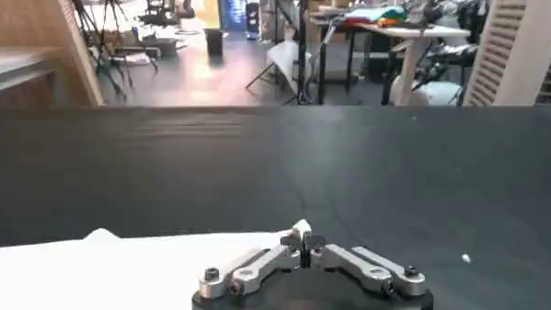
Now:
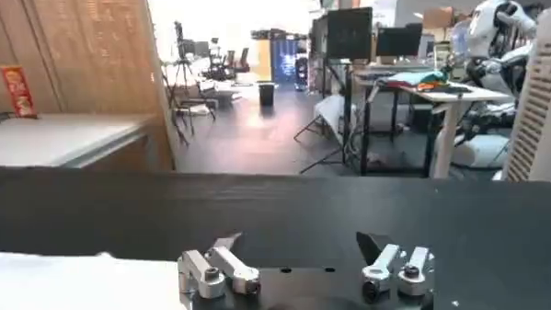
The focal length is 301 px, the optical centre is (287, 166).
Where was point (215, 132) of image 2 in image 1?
[158, 84]
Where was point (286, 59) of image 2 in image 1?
[235, 4]
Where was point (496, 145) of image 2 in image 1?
[448, 92]
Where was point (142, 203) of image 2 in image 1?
[10, 146]
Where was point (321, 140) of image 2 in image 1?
[275, 90]
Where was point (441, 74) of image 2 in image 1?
[402, 11]
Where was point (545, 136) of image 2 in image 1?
[509, 69]
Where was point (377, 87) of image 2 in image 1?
[333, 27]
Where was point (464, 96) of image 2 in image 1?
[425, 31]
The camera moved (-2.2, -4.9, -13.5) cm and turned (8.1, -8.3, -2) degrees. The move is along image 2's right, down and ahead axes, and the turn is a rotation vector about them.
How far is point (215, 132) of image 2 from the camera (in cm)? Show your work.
Match in image 1: (158, 84)
Lens distortion: small
With the camera's turn undone = (158, 84) rotated by (-8.1, 8.3, 2) degrees = (212, 128)
Parallax in y = 128 - 132 = -4 px, too small to triangulate
Estimated depth ≈ 395.9 cm
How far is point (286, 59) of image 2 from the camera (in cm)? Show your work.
Match in image 1: (235, 4)
Lens distortion: small
With the camera's turn undone = (235, 4) rotated by (-8.1, 8.3, 2) degrees = (286, 56)
Parallax in y = 56 - 59 = -3 px, too small to triangulate
Estimated depth ≈ 611.9 cm
